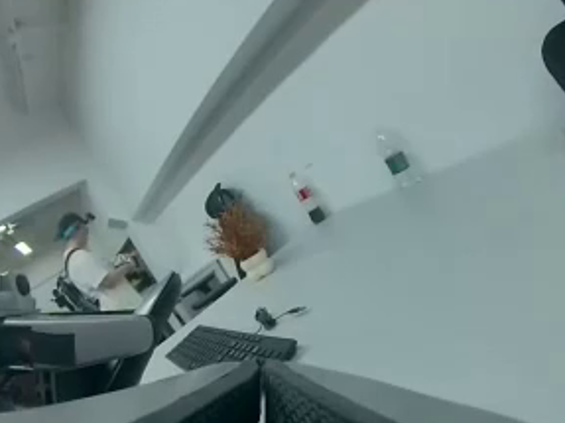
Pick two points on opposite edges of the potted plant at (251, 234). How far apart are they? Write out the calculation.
Actual size ~ 15.8 cm
Edge pixels: (229, 257), (264, 222)
Size in the image = sqrt((264 - 229)**2 + (257 - 222)**2) = 49 px
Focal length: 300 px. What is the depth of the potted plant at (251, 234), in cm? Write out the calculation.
Distance = focal length * actual size / size in the image = 300 * 15.8 / 49 = 96.7 cm
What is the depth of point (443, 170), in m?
0.84
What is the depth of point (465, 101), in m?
0.71
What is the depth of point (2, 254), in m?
3.28
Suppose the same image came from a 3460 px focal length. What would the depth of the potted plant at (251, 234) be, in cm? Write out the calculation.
Distance = focal length * actual size / size in the image = 3460 * 15.8 / 49 = 1115.7 cm
